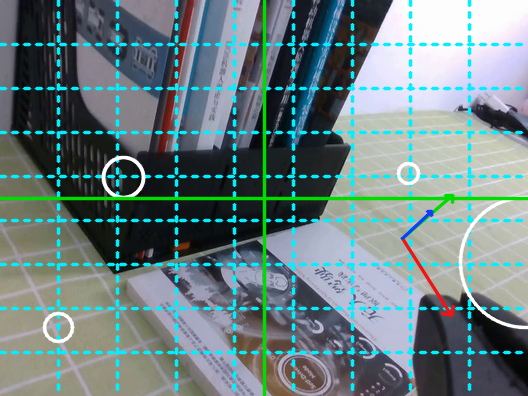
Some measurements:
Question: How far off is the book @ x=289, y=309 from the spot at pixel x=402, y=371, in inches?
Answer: 3.9 inches

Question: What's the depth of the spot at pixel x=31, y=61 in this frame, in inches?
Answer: 19.7 inches

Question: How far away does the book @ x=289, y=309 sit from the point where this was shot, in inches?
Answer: 16.6 inches

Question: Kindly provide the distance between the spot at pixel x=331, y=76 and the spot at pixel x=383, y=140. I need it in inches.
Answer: 16.0 inches

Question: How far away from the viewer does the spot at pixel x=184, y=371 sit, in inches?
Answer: 13.8 inches

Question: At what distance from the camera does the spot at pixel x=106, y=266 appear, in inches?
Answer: 16.7 inches

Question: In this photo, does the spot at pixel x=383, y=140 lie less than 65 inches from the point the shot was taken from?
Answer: yes

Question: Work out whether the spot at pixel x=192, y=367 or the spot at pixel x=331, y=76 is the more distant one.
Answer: the spot at pixel x=331, y=76

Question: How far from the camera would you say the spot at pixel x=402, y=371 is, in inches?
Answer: 15.5 inches

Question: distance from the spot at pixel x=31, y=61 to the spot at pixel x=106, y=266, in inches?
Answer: 9.0 inches

